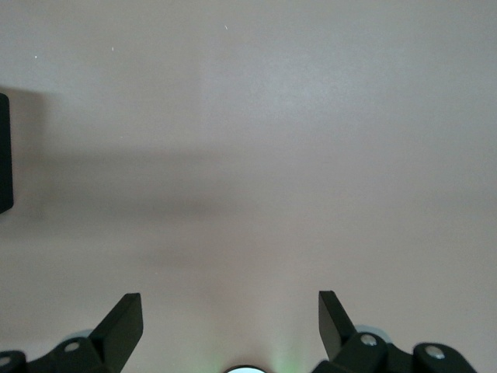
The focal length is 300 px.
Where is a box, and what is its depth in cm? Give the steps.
Pixel: (4, 155)
Edges: (6, 96), (6, 210)
Size in pixels = 210 - 96 = 114 px
Real size ≈ 22.0 cm
Depth = focal length · real size / size in pixels = 300 · 22.0 / 114 = 57.9 cm
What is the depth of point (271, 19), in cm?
52.9
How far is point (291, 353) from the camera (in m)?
0.70
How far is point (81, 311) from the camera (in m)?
0.67
